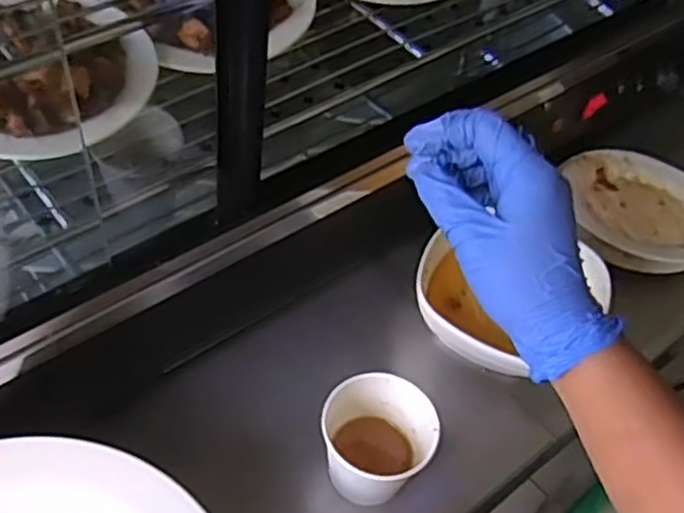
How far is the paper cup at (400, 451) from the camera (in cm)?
47.6
